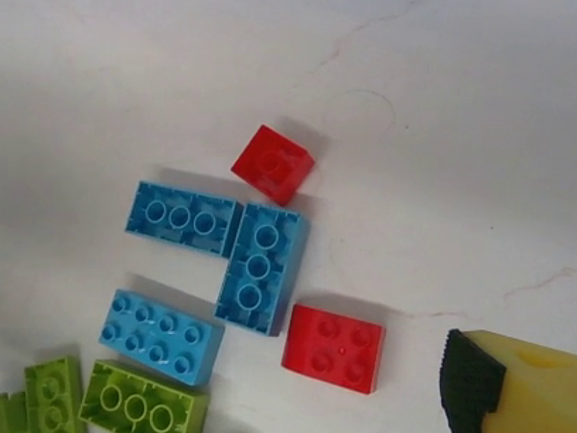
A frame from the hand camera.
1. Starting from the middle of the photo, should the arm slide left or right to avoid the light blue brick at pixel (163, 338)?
Right
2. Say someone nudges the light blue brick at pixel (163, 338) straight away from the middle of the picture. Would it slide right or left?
Left
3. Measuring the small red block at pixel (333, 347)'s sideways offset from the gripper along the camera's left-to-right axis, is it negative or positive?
Positive
